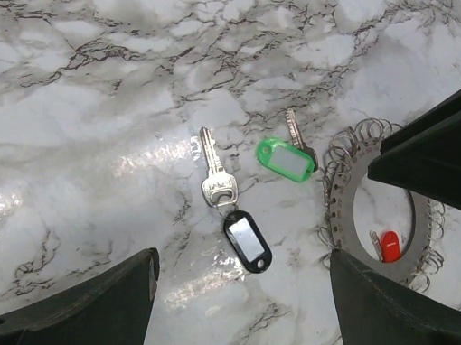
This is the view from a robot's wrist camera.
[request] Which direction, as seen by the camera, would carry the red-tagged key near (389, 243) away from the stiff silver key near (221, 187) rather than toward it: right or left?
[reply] Right.
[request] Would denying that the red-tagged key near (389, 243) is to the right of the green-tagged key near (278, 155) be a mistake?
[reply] Yes.
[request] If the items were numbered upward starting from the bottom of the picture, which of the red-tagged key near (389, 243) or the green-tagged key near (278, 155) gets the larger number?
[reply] The green-tagged key.
